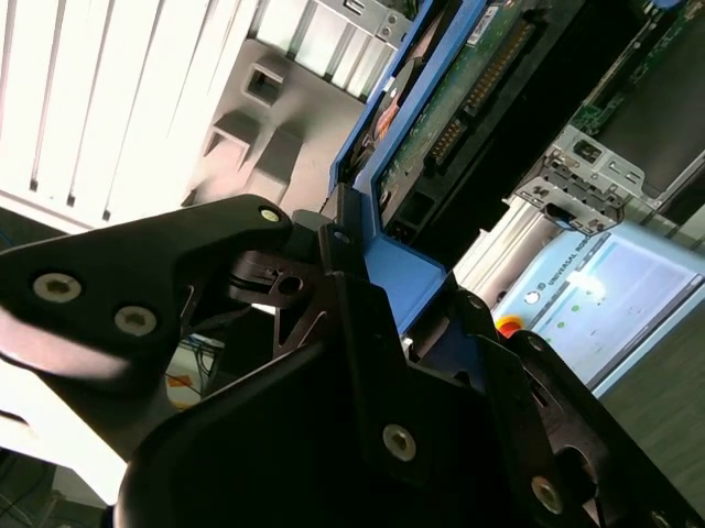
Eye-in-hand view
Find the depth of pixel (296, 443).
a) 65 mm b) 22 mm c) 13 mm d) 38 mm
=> a
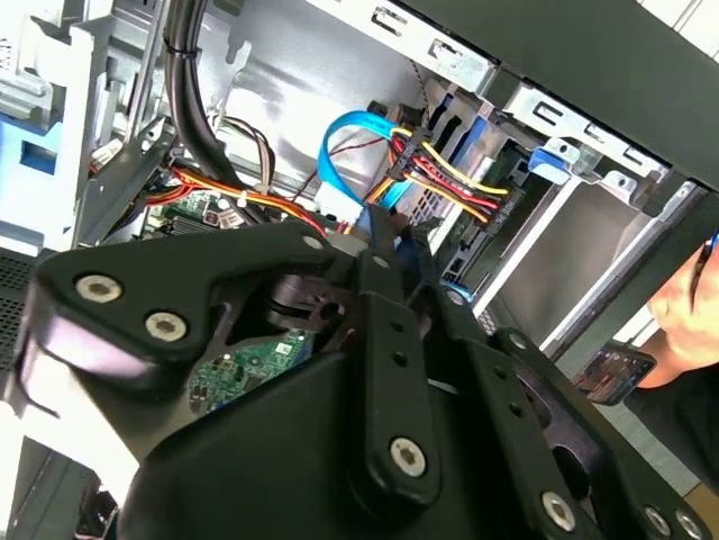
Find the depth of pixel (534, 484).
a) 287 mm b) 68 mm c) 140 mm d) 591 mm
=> b
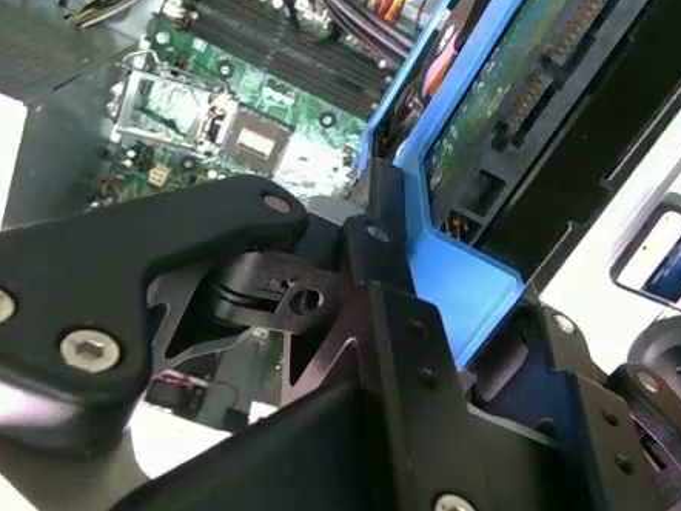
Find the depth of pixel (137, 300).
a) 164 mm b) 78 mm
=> b
